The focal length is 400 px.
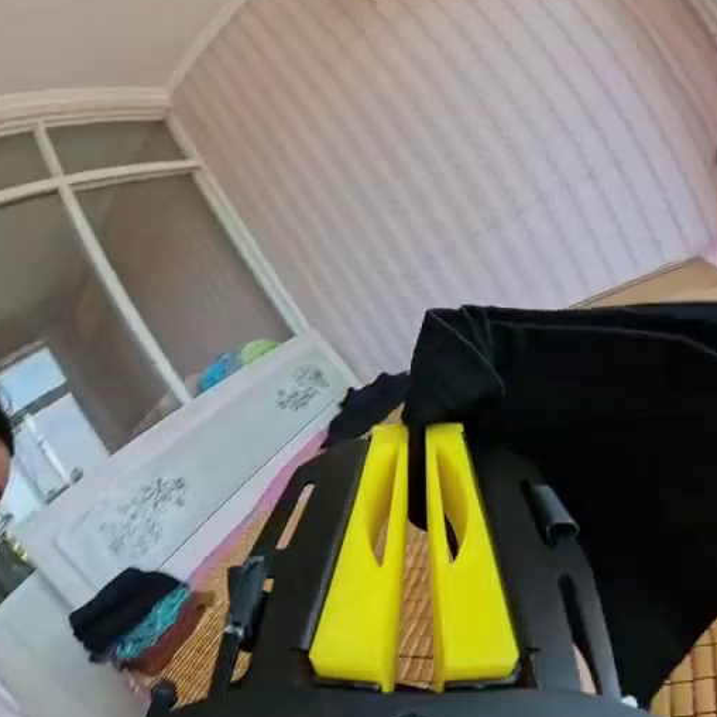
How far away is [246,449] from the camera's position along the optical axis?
2.042 m

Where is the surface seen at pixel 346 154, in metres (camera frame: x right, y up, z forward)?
(-0.099, 1.228, 2.279)

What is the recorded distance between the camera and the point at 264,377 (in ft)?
7.721

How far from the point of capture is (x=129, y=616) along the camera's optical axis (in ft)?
3.071

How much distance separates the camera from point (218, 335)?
8.514 ft

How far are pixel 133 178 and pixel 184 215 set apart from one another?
0.449 meters

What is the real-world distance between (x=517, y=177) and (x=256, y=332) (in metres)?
1.916

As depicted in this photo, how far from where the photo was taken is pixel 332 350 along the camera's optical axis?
9.259ft

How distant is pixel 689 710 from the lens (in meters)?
0.214

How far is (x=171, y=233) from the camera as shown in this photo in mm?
2537

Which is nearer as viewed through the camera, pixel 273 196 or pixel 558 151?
pixel 558 151

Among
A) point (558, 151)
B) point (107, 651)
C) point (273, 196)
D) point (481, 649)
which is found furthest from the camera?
point (273, 196)

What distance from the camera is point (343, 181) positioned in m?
2.353

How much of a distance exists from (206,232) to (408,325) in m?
1.571

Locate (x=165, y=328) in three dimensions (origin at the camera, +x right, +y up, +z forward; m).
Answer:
(-1.171, 0.211, 2.313)

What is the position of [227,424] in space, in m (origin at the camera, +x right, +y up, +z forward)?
(-0.698, -0.328, 2.049)

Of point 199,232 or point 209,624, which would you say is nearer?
point 209,624

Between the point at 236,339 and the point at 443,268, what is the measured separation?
142.9 centimetres

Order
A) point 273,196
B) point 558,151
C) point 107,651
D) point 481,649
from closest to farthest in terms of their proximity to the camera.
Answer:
point 481,649
point 107,651
point 558,151
point 273,196

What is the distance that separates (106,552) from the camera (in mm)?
1387

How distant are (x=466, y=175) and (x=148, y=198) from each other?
2.050 meters

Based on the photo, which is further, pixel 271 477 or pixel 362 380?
pixel 362 380

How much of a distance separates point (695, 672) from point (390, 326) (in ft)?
7.957
